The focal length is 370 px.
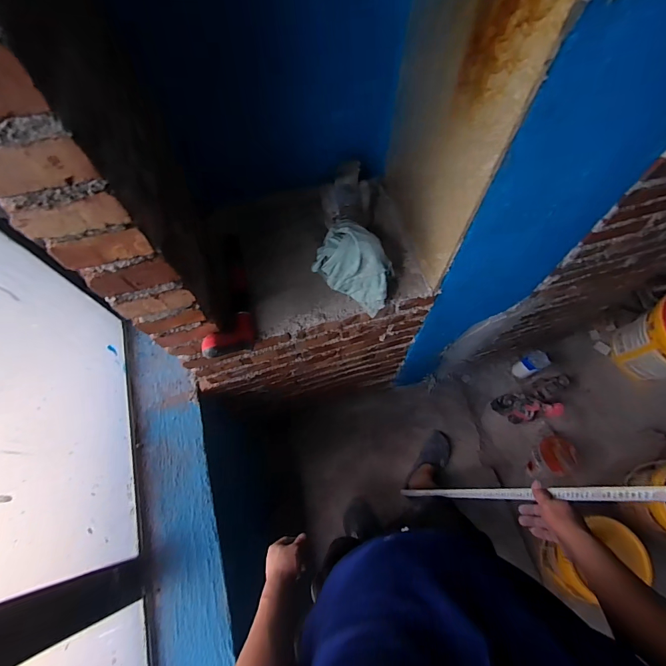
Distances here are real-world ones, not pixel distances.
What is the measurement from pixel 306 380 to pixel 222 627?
0.592 metres

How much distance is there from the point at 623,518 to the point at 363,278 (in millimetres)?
1450

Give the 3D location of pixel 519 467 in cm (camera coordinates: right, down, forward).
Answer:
(71.9, 51.9, 143.4)

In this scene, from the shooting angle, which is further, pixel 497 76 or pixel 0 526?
pixel 0 526

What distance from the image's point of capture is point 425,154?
2.218ft

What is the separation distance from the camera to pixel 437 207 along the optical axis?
679 mm

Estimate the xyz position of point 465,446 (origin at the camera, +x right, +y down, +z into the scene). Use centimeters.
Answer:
(54.4, 46.5, 152.6)

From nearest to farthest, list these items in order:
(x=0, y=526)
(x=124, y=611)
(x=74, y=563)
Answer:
(x=0, y=526) → (x=74, y=563) → (x=124, y=611)

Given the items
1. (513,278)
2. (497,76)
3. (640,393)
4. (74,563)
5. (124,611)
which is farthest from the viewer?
(640,393)

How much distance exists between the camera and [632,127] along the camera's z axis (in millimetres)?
498

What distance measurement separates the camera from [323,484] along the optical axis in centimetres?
145.0

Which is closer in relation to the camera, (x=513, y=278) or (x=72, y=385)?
(x=72, y=385)

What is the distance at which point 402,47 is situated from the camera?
64.2 cm

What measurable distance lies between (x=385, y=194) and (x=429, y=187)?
0.218m

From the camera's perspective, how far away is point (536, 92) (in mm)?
391

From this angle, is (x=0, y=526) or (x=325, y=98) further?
(x=325, y=98)

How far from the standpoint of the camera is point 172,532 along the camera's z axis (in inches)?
31.32

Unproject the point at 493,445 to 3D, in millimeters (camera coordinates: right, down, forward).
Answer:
(634, 447, 1475)

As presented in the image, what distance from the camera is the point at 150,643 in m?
0.714

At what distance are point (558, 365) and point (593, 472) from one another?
0.459m

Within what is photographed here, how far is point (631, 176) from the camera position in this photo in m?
0.603

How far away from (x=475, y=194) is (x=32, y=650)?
83.9cm

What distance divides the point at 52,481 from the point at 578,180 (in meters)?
0.935
